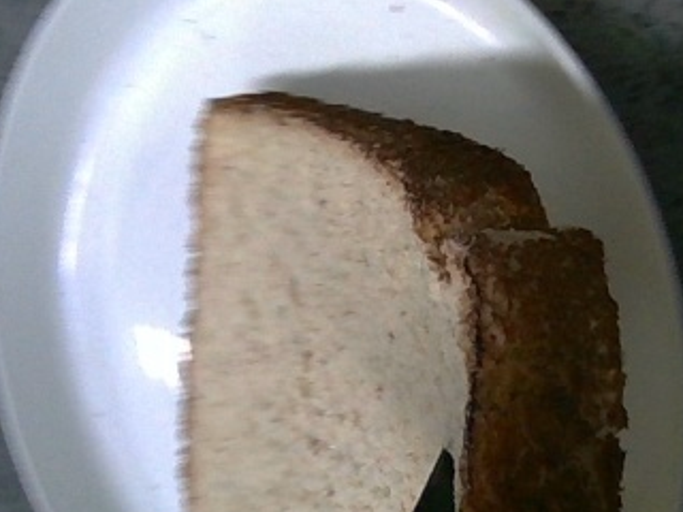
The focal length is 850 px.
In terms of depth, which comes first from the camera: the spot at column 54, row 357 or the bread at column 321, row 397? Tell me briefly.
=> The bread at column 321, row 397.
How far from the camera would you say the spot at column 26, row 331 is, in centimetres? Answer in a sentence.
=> The camera is 24.4 centimeters from the spot at column 26, row 331.
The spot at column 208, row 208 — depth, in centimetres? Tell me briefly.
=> Looks like 18.5 centimeters.
